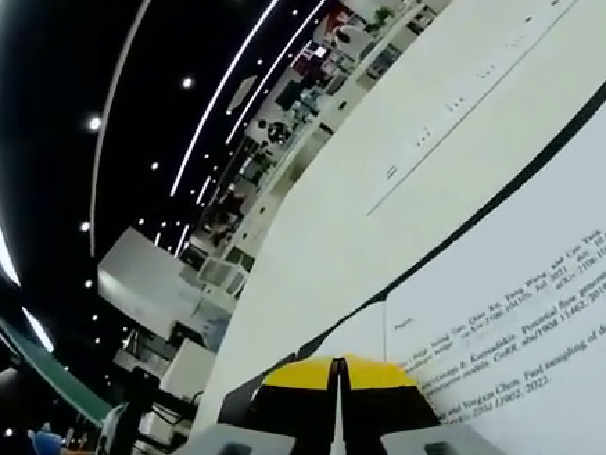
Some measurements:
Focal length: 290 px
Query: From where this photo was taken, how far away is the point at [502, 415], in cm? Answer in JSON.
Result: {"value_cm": 6.2}
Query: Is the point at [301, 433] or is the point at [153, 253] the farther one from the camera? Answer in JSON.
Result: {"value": "point at [153, 253]"}
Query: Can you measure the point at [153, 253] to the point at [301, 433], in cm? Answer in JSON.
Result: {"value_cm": 503.6}
